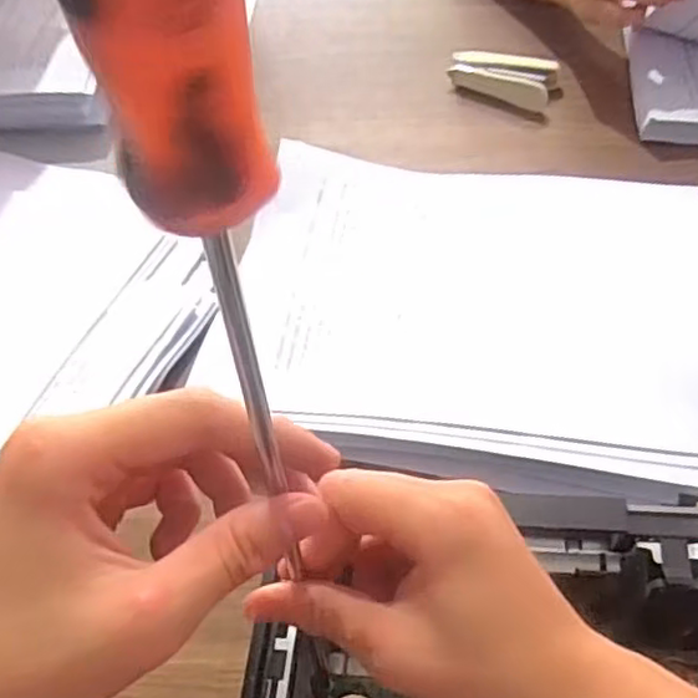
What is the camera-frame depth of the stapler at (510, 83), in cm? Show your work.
Edges: (447, 70), (560, 89)
True size parallel to the image plane ≈ 9.8 cm
Size in the image = sqrt((560 - 447)^2 + (89 - 70)^2) = 115 px
Focal length ≈ 770 px
Distance from the camera = focal length * true size / size in the image = 770 * 9.8 / 115 = 65.6 cm
